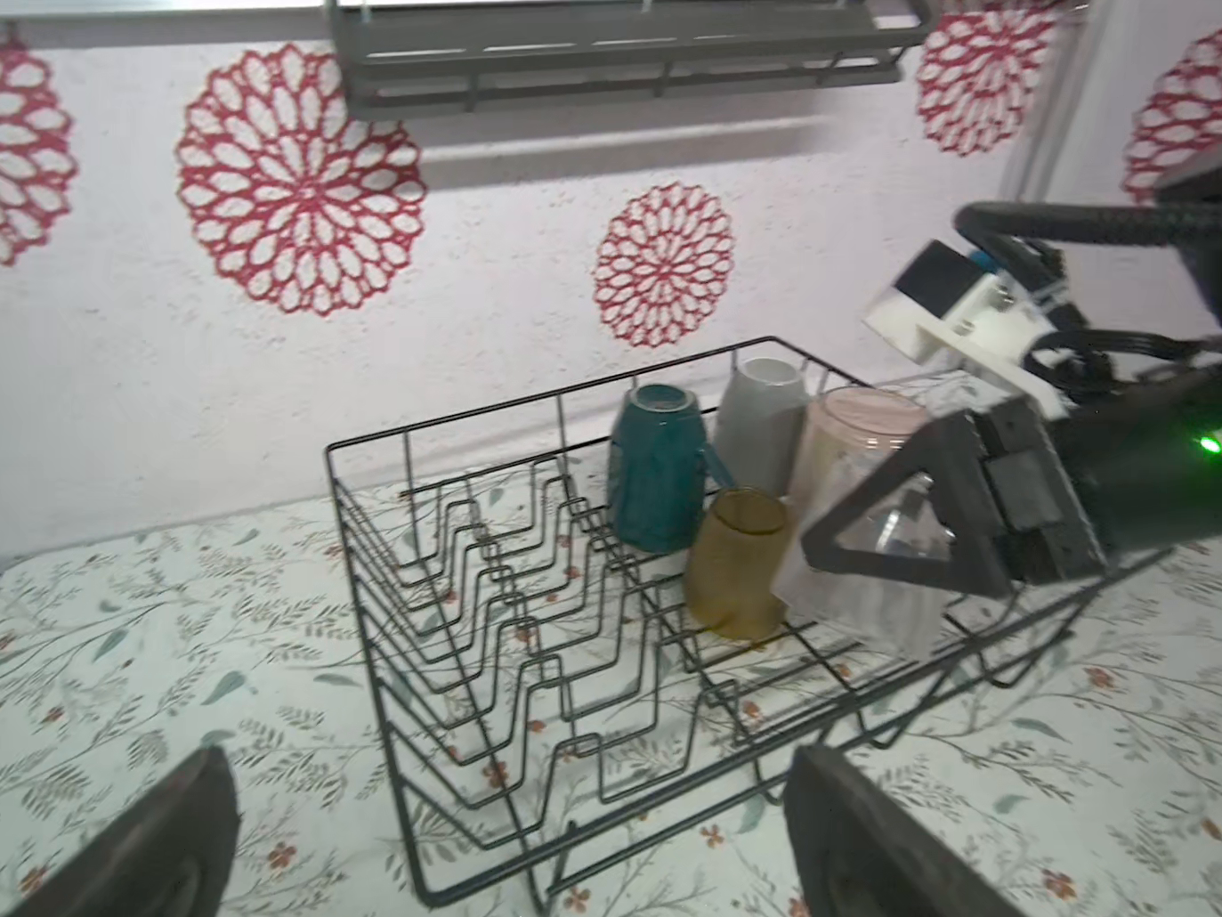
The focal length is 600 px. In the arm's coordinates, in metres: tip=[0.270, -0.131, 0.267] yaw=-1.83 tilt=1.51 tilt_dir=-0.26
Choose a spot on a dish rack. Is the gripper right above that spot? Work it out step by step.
Dish rack: pixel (578, 726)
Spot straight below the gripper: below the picture
Offset right in the picture ≈ 0.024 m
Offset up in the picture ≈ 0.188 m
Picture right, in the arm's axes = (cos(yaw), sin(yaw)) = (cos(-1.83), sin(-1.83)) = (-0.256, -0.967)
Picture up, in the arm's axes = (-sin(yaw), cos(yaw)) = (0.967, -0.256)
Move = offset right · picture right + offset up · picture up = 0.024 · (-0.256, -0.967) + 0.188 · (0.967, -0.256) = (0.176, -0.071) m
Goal = tip + move = (0.270, -0.131) + (0.176, -0.071) = (0.446, -0.202) m
Length of the move = √(0.176² + (-0.071)²) = 0.190 m
Lined up (within 0.02 m)? 0.190 ≥ 0.02, so no
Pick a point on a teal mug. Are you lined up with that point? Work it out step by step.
Teal mug: pixel (661, 452)
Spot straight below the gripper: below the picture
Offset right in the picture ≈ 0.094 m
Offset up in the picture ≈ 0.326 m
Picture right, in the arm's axes = (cos(yaw), sin(yaw)) = (cos(-1.83), sin(-1.83)) = (-0.256, -0.967)
Picture up, in the arm's axes = (-sin(yaw), cos(yaw)) = (0.967, -0.256)
Move = offset right · picture right + offset up · picture up = 0.094 · (-0.256, -0.967) + 0.326 · (0.967, -0.256) = (0.291, -0.174) m
Goal = tip + move = (0.270, -0.131) + (0.291, -0.174) = (0.561, -0.305) m
Length of the move = √(0.291² + (-0.174)²) = 0.339 m
Lined up (within 0.02 m)? 0.339 ≥ 0.02, so no
